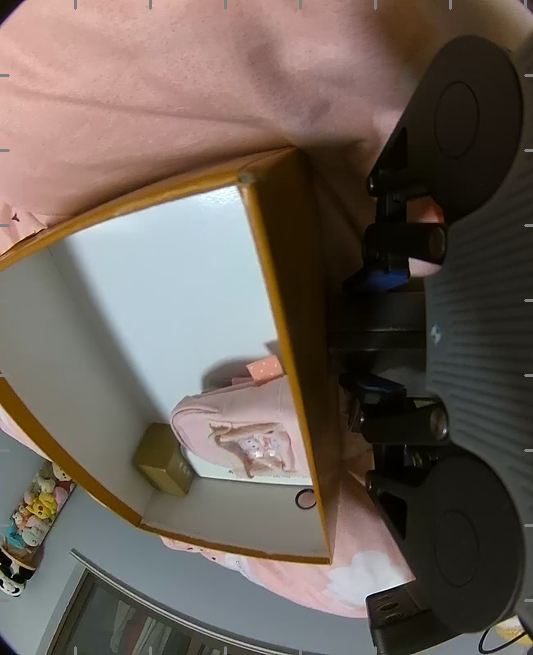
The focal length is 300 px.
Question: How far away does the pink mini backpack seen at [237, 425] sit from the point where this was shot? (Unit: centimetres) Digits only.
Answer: 19.8

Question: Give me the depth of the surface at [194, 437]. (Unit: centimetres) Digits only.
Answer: 22.6

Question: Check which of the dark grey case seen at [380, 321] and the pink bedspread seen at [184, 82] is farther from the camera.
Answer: dark grey case

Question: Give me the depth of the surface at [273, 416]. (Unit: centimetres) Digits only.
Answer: 18.7

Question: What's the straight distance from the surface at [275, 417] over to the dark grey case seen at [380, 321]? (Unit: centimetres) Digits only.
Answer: 9.7

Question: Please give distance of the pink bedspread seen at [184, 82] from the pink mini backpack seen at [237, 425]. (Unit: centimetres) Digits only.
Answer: 19.3

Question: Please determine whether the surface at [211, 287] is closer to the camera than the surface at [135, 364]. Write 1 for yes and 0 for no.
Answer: 1

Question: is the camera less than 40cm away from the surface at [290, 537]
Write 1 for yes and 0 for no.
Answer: 1

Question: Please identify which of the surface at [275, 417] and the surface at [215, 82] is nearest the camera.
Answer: surface at [215, 82]

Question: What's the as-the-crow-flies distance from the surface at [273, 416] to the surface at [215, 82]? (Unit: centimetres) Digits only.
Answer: 17.6

